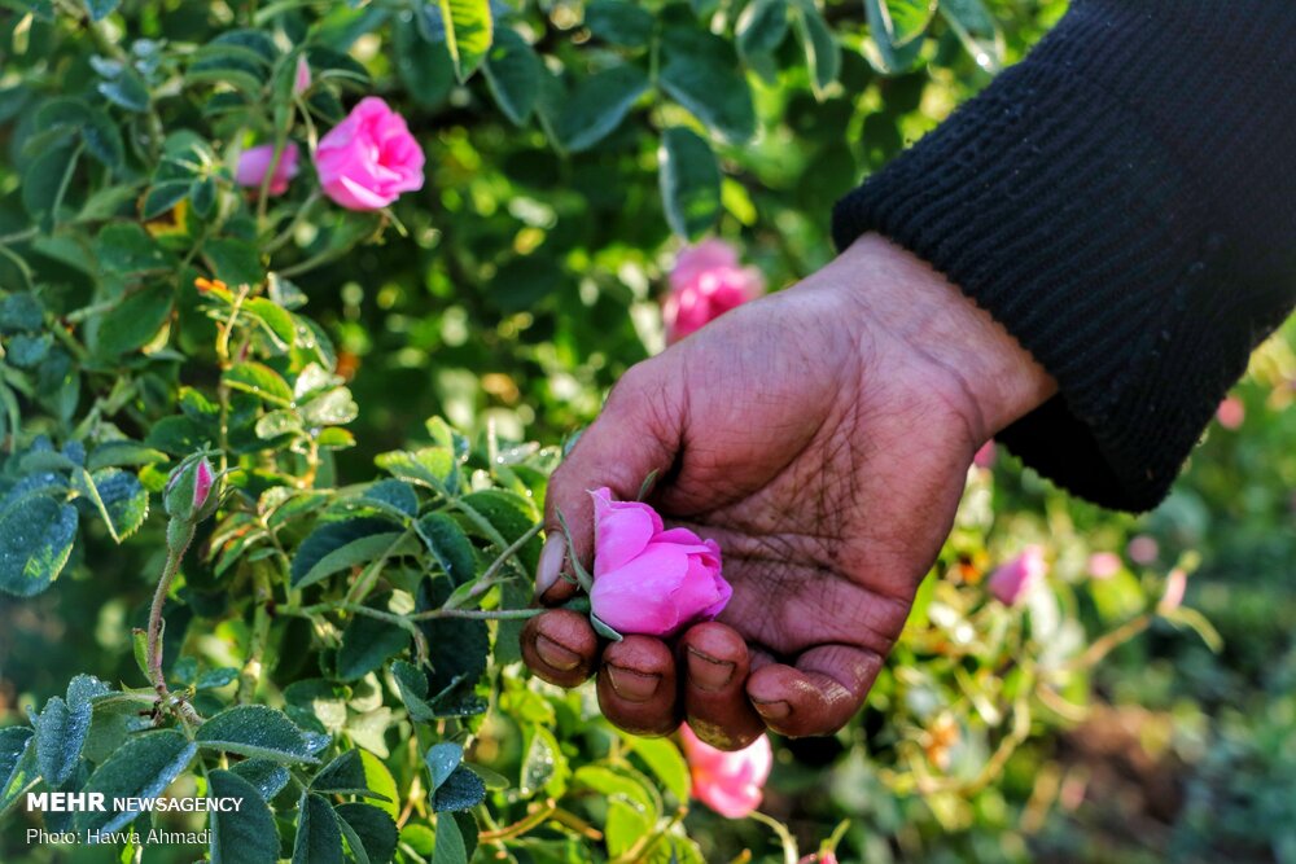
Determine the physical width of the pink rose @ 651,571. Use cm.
Around 4.3 centimetres, I'd say.
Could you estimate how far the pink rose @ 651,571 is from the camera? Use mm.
About 499 millimetres from the camera.
